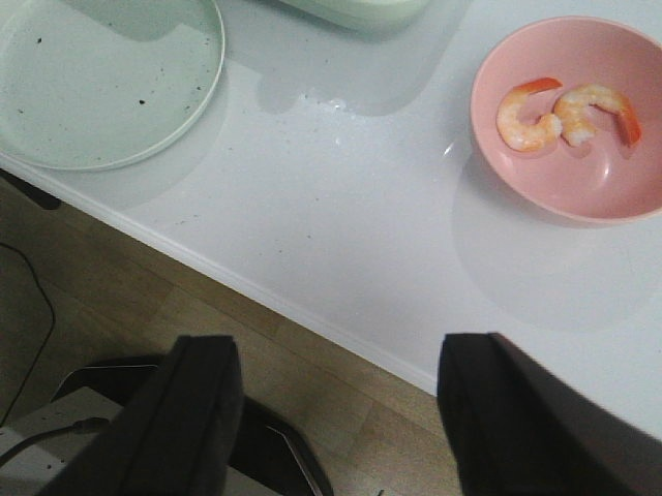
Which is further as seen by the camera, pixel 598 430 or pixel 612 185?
pixel 612 185

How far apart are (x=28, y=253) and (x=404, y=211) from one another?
3.599 feet

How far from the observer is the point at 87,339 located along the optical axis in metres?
1.098

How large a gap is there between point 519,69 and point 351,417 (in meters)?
0.844

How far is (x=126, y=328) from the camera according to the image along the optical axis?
1.101 metres

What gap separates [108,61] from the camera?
375 mm

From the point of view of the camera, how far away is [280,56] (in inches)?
14.96

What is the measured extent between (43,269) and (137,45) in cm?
94.0

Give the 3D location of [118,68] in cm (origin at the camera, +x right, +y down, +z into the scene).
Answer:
(-15.2, -12.2, 37.3)

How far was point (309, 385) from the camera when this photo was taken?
41.28 inches

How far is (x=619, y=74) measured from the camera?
0.329 meters

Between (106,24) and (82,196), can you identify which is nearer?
(82,196)

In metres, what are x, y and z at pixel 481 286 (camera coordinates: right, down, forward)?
(0.098, 0.032, 0.325)

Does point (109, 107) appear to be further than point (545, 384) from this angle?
Yes

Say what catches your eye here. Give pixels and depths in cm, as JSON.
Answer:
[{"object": "pink bowl", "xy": [538, 186], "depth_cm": 33.4}, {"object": "shrimp", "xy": [561, 113], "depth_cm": 34.2}]

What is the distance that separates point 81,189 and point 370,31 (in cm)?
22.7

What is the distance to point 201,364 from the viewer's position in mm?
105

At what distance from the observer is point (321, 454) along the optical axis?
1009mm
